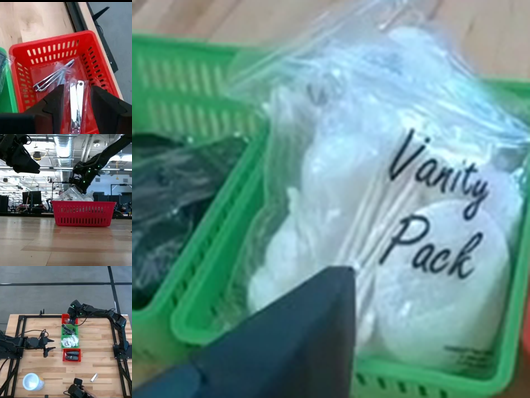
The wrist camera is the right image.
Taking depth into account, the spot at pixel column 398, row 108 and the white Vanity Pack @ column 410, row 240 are 4.4 cm apart.
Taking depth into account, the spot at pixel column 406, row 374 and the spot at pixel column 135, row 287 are 11.6 cm apart.
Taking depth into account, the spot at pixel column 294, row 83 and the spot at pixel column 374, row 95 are 3.7 cm apart.
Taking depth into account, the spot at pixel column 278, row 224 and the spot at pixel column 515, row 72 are 20.5 cm apart.
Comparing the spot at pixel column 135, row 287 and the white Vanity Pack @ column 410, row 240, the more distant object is the spot at pixel column 135, row 287.
